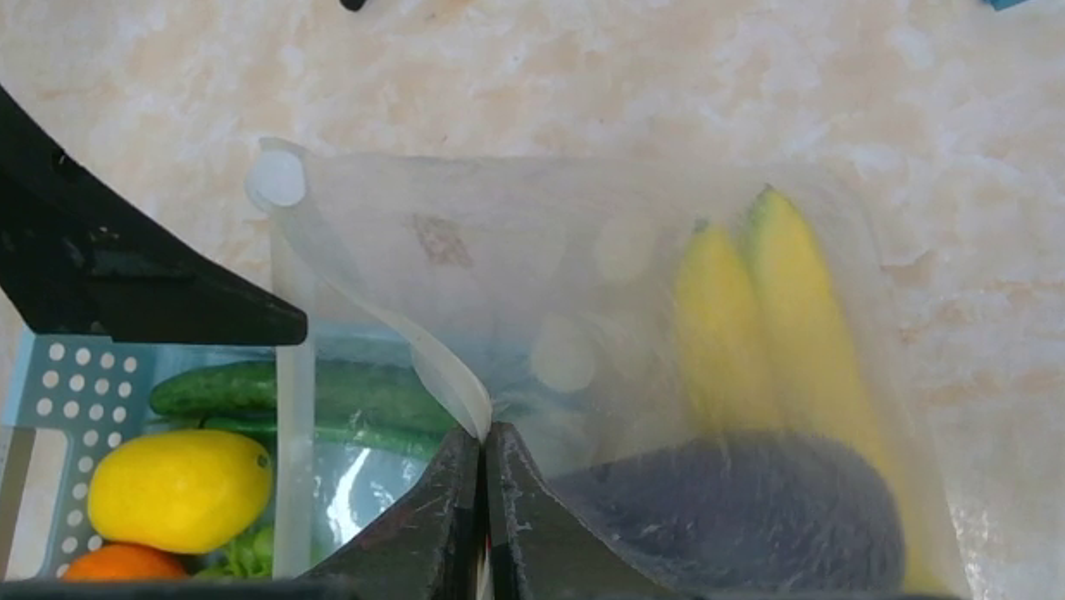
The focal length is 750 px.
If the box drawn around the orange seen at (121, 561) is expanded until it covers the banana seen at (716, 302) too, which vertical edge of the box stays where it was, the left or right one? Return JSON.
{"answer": "left"}
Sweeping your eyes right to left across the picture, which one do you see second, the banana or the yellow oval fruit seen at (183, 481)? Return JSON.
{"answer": "the yellow oval fruit"}
